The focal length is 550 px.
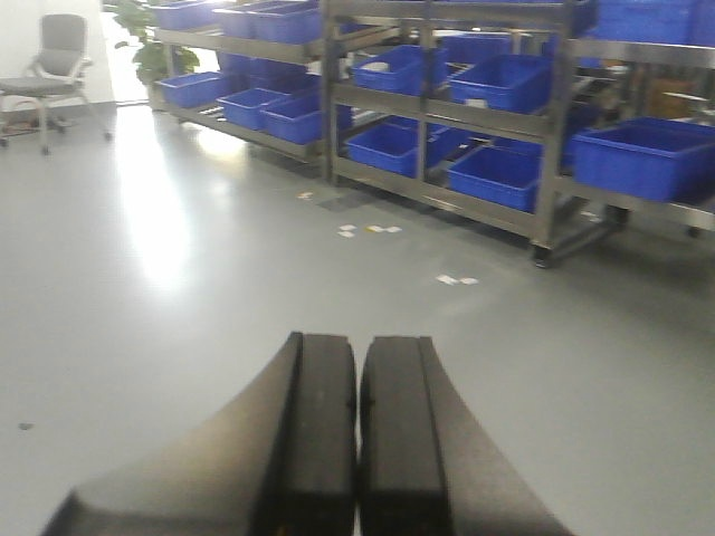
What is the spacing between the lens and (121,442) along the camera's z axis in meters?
1.354

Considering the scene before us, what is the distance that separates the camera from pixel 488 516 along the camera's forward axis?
0.065m

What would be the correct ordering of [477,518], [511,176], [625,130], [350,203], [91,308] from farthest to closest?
[350,203]
[511,176]
[625,130]
[91,308]
[477,518]

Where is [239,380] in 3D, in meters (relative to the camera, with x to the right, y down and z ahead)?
(-0.298, 0.395, 1.571)

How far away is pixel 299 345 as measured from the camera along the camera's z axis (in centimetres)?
10.6

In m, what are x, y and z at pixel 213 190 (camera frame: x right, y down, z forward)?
(-0.733, -0.289, 3.101)

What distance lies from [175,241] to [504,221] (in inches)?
56.44

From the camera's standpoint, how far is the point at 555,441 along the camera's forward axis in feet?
4.485

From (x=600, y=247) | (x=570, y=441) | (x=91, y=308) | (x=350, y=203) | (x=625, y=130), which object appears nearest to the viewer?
(x=570, y=441)

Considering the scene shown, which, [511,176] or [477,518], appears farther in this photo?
[511,176]

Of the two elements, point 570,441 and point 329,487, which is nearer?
point 329,487

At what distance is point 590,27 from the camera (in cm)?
196.4

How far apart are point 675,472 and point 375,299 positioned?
1021 mm

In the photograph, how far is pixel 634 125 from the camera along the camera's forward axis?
7.273 feet

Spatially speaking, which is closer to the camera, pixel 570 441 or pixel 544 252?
pixel 570 441

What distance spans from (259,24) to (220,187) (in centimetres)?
95.8

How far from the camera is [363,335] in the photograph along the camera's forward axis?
178.8 centimetres

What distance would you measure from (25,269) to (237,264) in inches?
32.38

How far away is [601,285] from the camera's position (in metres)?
2.100

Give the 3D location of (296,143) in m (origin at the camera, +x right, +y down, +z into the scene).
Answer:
(-0.275, -0.568, 3.179)

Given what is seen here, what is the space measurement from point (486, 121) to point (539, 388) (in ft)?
3.894

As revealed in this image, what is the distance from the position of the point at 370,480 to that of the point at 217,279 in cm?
211.0

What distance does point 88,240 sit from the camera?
96.51 inches
